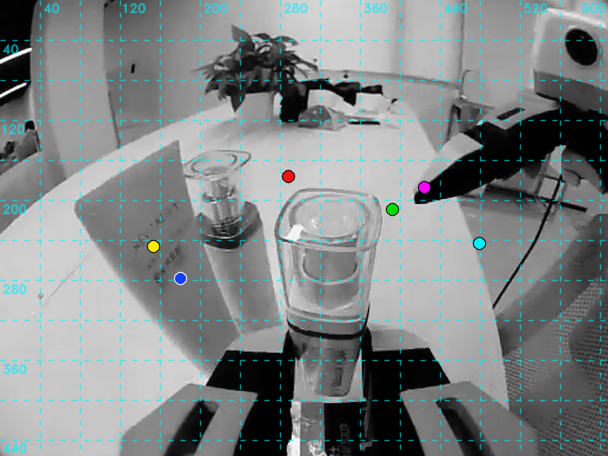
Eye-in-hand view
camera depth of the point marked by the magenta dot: 0.12 meters
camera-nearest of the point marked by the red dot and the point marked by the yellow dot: the point marked by the yellow dot
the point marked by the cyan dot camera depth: 1.49 meters
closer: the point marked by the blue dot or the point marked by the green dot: the point marked by the blue dot
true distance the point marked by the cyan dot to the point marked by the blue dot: 1.87 meters
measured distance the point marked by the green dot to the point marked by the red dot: 0.22 meters
